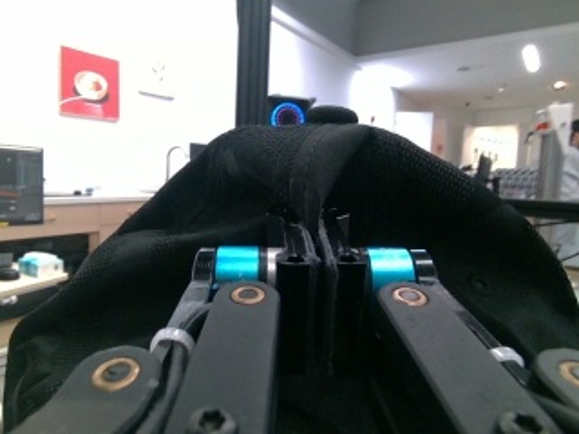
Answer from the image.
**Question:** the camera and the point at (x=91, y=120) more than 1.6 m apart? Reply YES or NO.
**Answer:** YES

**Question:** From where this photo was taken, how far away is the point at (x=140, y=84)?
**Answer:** 3.25 m

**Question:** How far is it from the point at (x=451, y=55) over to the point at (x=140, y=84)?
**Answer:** 4.33 m

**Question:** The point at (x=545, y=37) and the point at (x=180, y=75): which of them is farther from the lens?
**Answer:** the point at (x=545, y=37)

